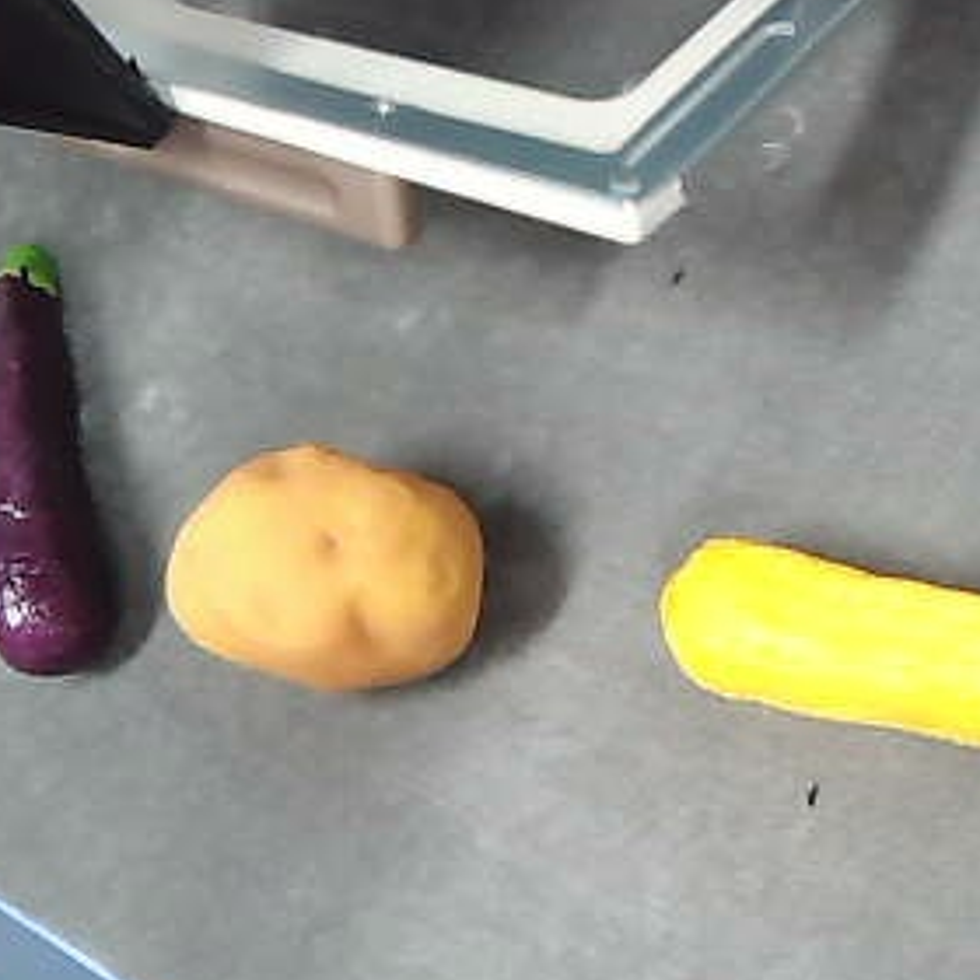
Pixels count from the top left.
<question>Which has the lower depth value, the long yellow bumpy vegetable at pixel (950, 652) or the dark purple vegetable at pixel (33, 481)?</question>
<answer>the long yellow bumpy vegetable</answer>
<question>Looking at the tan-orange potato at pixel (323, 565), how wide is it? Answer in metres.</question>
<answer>0.085 m</answer>
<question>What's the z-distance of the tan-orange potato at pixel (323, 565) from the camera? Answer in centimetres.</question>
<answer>40.1 cm</answer>
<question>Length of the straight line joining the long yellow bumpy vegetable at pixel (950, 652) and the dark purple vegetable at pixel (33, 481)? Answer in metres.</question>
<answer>0.276 m</answer>
